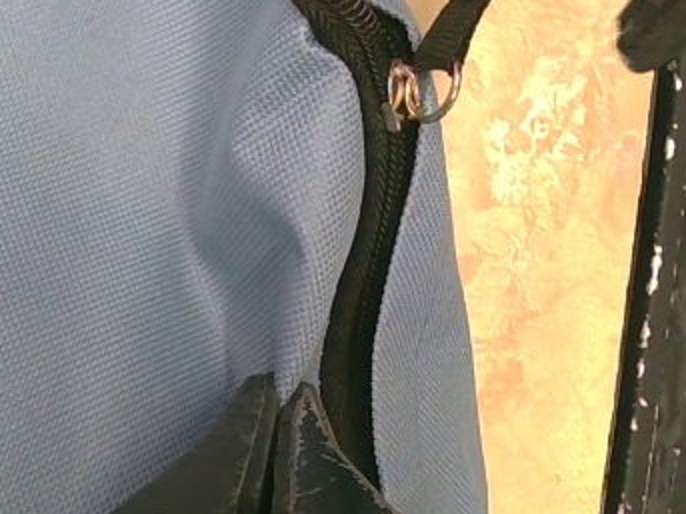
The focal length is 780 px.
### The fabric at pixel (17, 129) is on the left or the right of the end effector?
Looks like left.

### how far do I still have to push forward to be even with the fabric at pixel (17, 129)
3.3cm along the approach axis.

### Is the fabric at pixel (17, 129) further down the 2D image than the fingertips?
No.

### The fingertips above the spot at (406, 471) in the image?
Yes.

